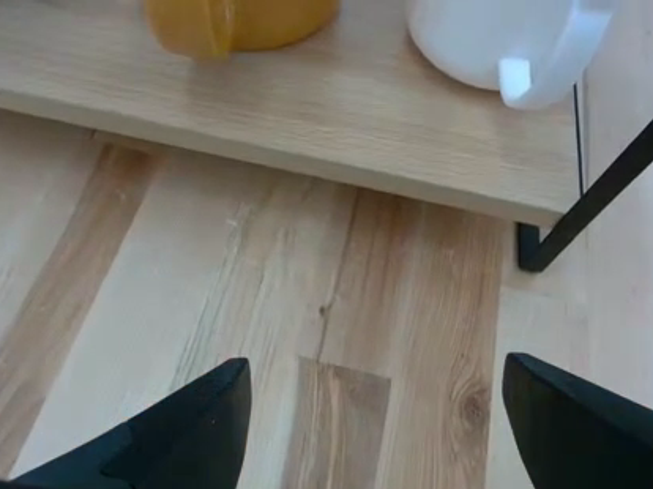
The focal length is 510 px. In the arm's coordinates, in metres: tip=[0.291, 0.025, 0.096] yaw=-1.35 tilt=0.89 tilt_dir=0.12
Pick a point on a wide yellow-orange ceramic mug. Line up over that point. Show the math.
Wide yellow-orange ceramic mug: pixel (205, 29)
Going straight down, the gripper lands at: (322, 470)
Offset right in the image ≈ -0.053 m
Offset up in the image ≈ 0.133 m
Image right, in the arm's axes = (cos(yaw), sin(yaw)) = (cos(-1.35), sin(-1.35)) = (0.219, -0.976)
Image up, in the arm's axes = (-sin(yaw), cos(yaw)) = (0.976, 0.219)
Move = offset right · image right + offset up · image up = -0.053 · (0.219, -0.976) + 0.133 · (0.976, 0.219) = (0.118, 0.081) m
New position = tip + move = (0.291, 0.025) + (0.118, 0.081) = (0.409, 0.106) m
Distance to move = √(0.118² + 0.081²) = 0.143 m
Lined up already (within 0.02 m)? 0.143 ≥ 0.02, so no
